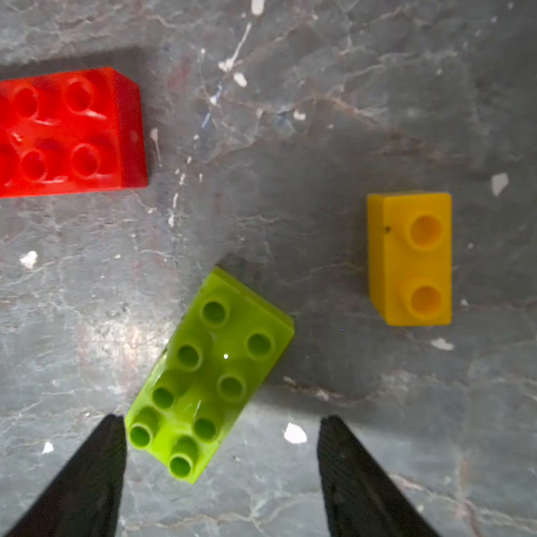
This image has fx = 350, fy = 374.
Input: In the direction the gripper is pointing, how far off is the small yellow two-stud brick near (409,227)?
Output: 0.5 inches
Input: Give me the in-plane correction for aiming the gripper at the small yellow two-stud brick near (409,227).
Output: 1.7 inches right; 2.0 inches up
Input: If the gripper moves 0.3 inches in the direction it points, is it still short of the lime green studded plastic brick near (232,336), or not?
Output: Yes
